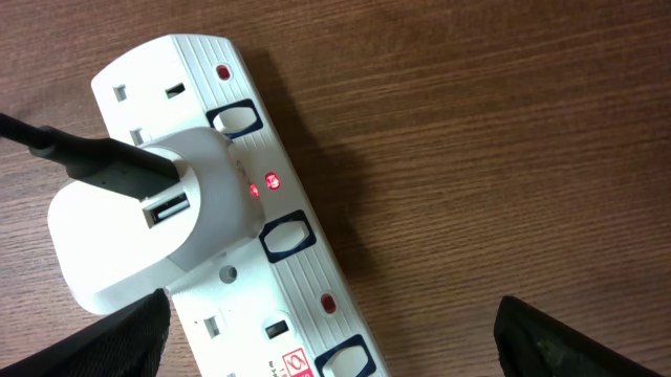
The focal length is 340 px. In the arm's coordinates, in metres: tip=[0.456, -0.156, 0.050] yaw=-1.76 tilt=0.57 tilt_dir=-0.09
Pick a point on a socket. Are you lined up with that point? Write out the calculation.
Socket: at (294, 262)
Going straight down, the gripper lands at: (339, 289)
Gap right in the picture ≈ -0.017 m
Gap up in the picture ≈ 0.011 m
Picture right, in the arm's axes = (cos(yaw), sin(yaw)) = (cos(-1.76), sin(-1.76)) = (-0.188, -0.982)
Picture up, in the arm's axes = (-sin(yaw), cos(yaw)) = (0.982, -0.188)
Move = gap right * picture right + gap up * picture up = -0.017 * (-0.188, -0.982) + 0.011 * (0.982, -0.188) = (0.014, 0.015) m
New position = tip + move = (0.456, -0.156) + (0.014, 0.015) = (0.470, -0.141) m
Distance to move = sqrt(0.014^2 + 0.015^2) = 0.021 m
Lined up (within 0.02 m)? 0.021 >= 0.02, so no
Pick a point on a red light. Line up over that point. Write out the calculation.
Red light: at (273, 180)
Going straight down, the gripper lands at: (339, 289)
Gap right in the picture ≈ -0.028 m
Gap up in the picture ≈ 0.044 m
Picture right, in the arm's axes = (cos(yaw), sin(yaw)) = (cos(-1.76), sin(-1.76)) = (-0.188, -0.982)
Picture up, in the arm's axes = (-sin(yaw), cos(yaw)) = (0.982, -0.188)
Move = gap right * picture right + gap up * picture up = -0.028 * (-0.188, -0.982) + 0.044 * (0.982, -0.188) = (0.048, 0.019) m
New position = tip + move = (0.456, -0.156) + (0.048, 0.019) = (0.504, -0.137) m
Distance to move = sqrt(0.048^2 + 0.019^2) = 0.052 m
Lined up before moving (within 0.02 m)? 0.052 >= 0.02, so no
